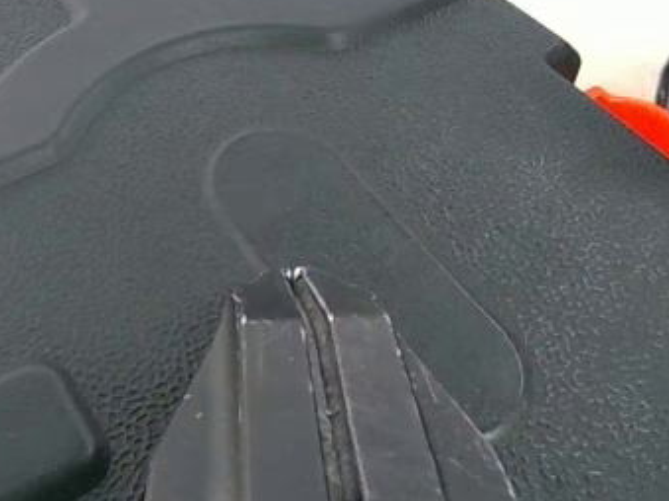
How much distance separates the camera from the spot at (407,89)? In inches, please. Number only.
6.0
The spot at (320,58) and the spot at (334,399): which one is nearer to the camera?
spot at (334,399)
What's the range from the camera to the spot at (660,365)? In inches, please. Number only.
5.2
Quick one: depth of the spot at (504,217)? In inches, please. Number only.
5.8
What's the depth of the spot at (123,267) in this frame? In inches, please. Number only.
5.0
Estimate the distance that separates the spot at (123,267) and the spot at (320,58). In inches, please. Number only.
2.2
